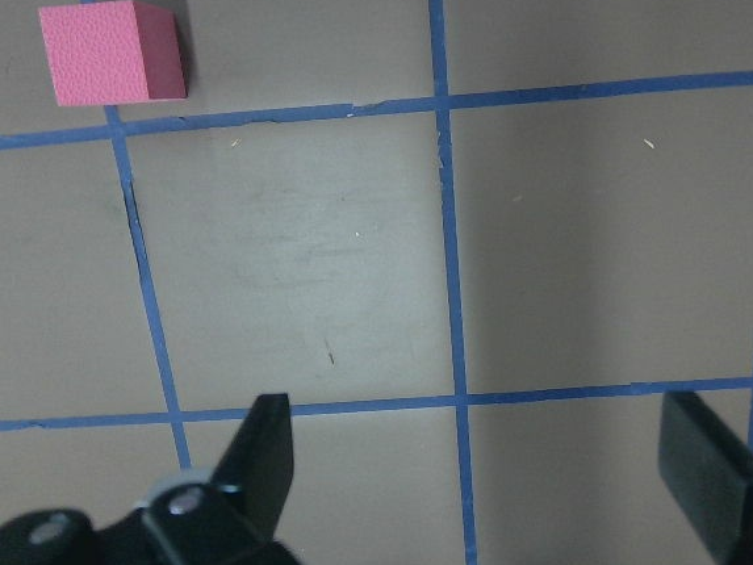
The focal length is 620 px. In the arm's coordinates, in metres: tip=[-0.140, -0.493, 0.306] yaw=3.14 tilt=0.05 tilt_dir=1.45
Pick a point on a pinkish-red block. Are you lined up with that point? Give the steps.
Pinkish-red block: at (112, 50)
Spot straight below the gripper: (458, 198)
Error right in the image ≈ -0.208 m
Error up in the image ≈ 0.106 m
Image right, in the arm's axes = (cos(yaw), sin(yaw)) = (cos(3.14), sin(3.14)) = (-1.000, 0.002)
Image up, in the arm's axes = (-sin(yaw), cos(yaw)) = (-0.002, -1.000)
Move = error right · image right + error up · image up = -0.208 · (-1.000, 0.002) + 0.106 · (-0.002, -1.000) = (0.208, -0.106) m
New position = tip + move = (-0.140, -0.493) + (0.208, -0.106) = (0.068, -0.599) m
Distance to move = √(0.208² + (-0.106)²) = 0.233 m
Lined up (within 0.02 m)? 0.233 ≥ 0.02, so no
